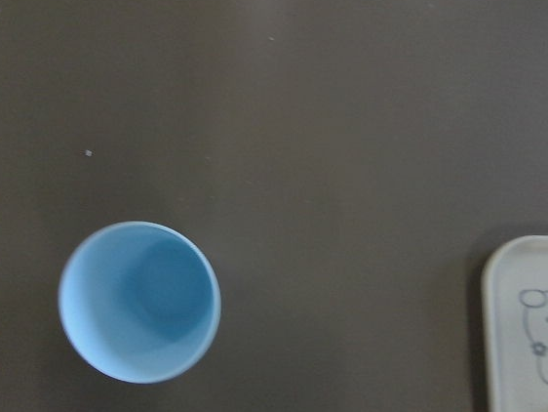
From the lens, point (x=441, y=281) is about 30.9 cm away.
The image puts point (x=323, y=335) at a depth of 30.4 cm.
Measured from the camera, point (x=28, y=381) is 29.6 cm away.
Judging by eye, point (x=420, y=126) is 31.8 cm from the camera.
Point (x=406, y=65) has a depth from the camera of 32.1 cm.
